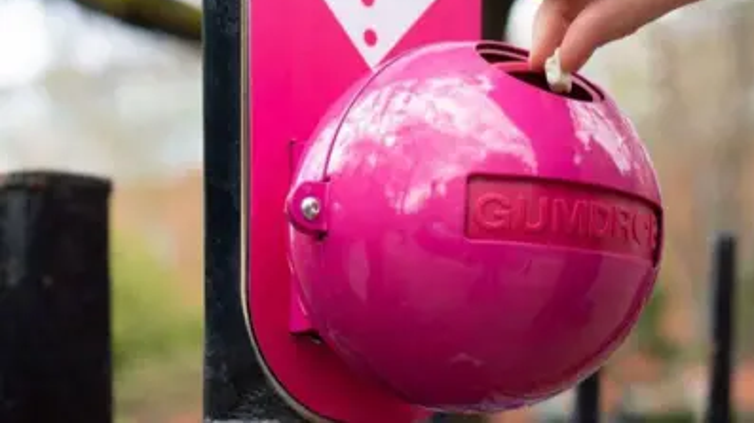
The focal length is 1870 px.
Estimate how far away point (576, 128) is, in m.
0.806
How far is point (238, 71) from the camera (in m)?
0.855
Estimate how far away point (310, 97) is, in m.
0.869
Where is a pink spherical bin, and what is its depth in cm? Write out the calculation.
Position in the image: (473, 228)
Opposite edges: (287, 202), (659, 258)
Apparent size = sqrt((659 - 287)^2 + (258 - 202)^2) = 376 px
Real size ≈ 16.0 cm
Depth = focal length * real size / apparent size = 1870 * 16.0 / 376 = 79.6 cm
